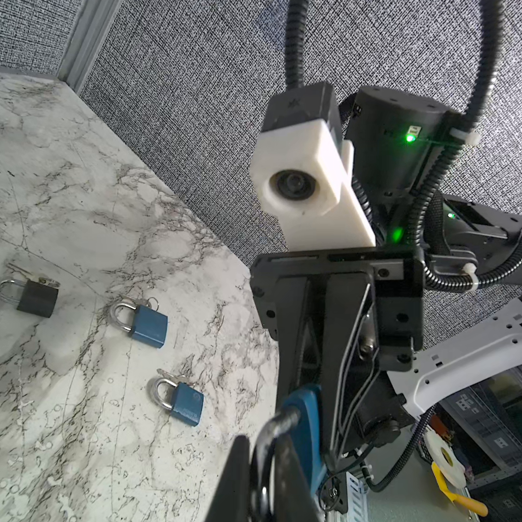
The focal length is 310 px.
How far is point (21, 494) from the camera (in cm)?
22.3
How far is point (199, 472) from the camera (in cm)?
32.5
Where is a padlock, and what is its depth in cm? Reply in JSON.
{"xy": [148, 325], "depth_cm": 37.5}
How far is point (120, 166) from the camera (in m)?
0.569
